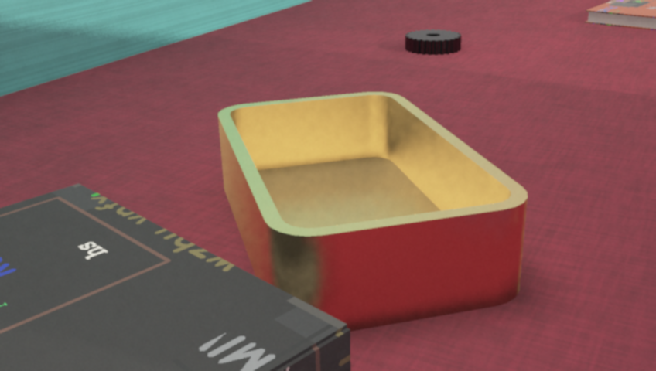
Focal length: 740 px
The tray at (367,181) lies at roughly 29.1 centimeters from the camera.
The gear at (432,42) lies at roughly 49.7 centimeters from the camera.
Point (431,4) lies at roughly 68.9 centimeters from the camera.
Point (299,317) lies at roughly 17.4 centimeters from the camera.
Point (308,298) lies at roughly 19.5 centimeters from the camera.
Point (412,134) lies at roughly 28.2 centimeters from the camera.
